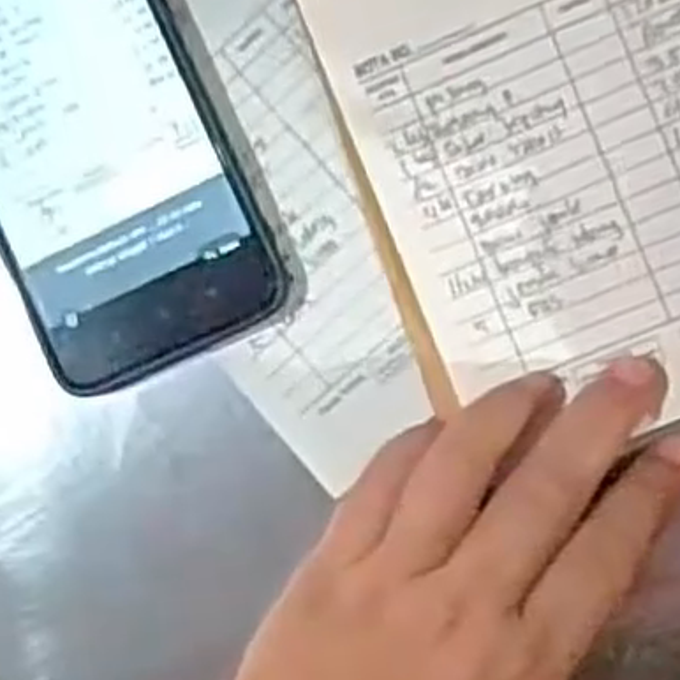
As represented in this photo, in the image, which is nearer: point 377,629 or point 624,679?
point 377,629

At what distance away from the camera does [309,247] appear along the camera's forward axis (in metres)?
0.371

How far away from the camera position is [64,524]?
37.8 centimetres

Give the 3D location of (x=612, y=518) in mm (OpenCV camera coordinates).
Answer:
(73, 49, 341)

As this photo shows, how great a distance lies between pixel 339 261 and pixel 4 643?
0.526 feet

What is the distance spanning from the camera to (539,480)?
0.333 meters

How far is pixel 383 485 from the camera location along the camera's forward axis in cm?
35.1

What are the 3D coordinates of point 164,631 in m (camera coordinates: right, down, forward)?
(-0.055, 0.092, 0.381)

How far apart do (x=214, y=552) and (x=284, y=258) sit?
0.094 m

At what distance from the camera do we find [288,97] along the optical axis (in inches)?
14.56

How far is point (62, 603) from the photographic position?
381 mm

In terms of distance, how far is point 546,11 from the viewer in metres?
0.361

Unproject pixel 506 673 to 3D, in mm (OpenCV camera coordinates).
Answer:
(43, 87, 324)

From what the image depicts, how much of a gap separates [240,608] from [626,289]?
150mm

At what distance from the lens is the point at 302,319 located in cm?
37.1

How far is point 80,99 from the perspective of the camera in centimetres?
36.2

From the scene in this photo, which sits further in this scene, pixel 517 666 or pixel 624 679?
pixel 624 679

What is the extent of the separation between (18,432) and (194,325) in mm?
65

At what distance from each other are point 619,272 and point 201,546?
14.9 centimetres

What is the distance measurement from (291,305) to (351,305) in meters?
0.018
